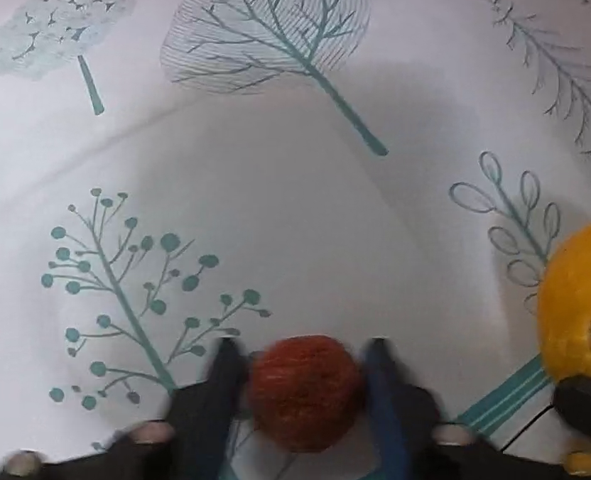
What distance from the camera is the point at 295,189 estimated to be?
14.6cm

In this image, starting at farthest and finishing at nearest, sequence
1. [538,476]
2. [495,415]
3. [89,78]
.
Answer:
[89,78] → [495,415] → [538,476]

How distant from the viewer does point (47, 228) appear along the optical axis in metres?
0.142

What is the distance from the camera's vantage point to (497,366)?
4.93 inches

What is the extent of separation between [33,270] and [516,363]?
0.554 ft

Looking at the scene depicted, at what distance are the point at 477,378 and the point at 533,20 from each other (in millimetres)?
178

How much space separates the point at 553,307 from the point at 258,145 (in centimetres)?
10.9

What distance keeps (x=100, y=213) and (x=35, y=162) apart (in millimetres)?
42

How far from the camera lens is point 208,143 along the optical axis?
15.3 cm

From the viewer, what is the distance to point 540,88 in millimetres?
164

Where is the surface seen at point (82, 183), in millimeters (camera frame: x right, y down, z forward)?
(-79, -21, 148)

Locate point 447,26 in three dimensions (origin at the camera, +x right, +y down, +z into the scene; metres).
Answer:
(0.070, -0.098, 0.175)

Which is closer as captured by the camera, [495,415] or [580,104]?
[495,415]

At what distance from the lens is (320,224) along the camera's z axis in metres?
0.142

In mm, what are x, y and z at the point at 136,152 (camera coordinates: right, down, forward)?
(-59, -32, 152)

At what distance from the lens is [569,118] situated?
0.519 ft

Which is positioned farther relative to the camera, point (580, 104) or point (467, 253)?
point (580, 104)

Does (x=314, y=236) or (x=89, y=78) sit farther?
(x=89, y=78)

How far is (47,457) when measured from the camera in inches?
4.51

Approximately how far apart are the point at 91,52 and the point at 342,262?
0.480 feet

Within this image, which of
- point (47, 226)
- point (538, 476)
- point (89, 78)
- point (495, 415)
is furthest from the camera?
point (89, 78)

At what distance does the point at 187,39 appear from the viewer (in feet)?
0.562

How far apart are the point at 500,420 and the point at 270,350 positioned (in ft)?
0.255
